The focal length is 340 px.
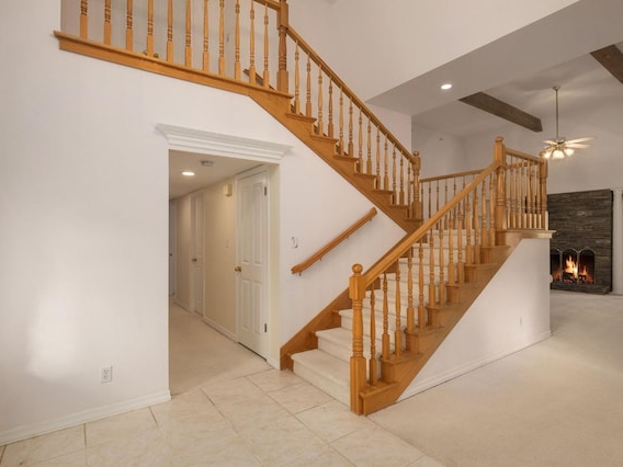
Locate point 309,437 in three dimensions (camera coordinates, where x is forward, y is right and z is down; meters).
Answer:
(2.34, -0.01, 1.39)

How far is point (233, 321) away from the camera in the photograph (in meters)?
4.55

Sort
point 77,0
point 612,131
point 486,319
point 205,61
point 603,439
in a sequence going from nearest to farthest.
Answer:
point 603,439, point 205,61, point 486,319, point 77,0, point 612,131

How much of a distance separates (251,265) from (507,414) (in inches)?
111

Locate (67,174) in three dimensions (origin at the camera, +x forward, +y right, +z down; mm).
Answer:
(2541, -1763, -424)

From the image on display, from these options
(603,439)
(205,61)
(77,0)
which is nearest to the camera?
(603,439)

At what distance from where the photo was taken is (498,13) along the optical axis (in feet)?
11.8

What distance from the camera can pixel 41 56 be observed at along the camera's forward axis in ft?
8.11

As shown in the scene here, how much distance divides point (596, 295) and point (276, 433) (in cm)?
867

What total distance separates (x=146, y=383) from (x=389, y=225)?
3.11 metres

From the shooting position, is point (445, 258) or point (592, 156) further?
point (592, 156)

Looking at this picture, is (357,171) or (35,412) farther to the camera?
(357,171)

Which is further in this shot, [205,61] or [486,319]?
[486,319]

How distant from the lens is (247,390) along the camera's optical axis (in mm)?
3051

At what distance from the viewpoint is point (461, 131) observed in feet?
31.1

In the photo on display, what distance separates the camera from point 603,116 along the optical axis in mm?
7708

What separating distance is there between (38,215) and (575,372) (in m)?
4.91

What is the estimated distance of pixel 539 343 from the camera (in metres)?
4.33

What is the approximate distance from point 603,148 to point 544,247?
5419 millimetres

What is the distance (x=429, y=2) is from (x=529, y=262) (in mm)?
3414

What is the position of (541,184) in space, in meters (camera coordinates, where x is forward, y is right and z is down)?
(4.52, 3.08, -0.65)

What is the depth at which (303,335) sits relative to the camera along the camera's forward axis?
3613mm

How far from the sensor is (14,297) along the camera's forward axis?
2374 millimetres
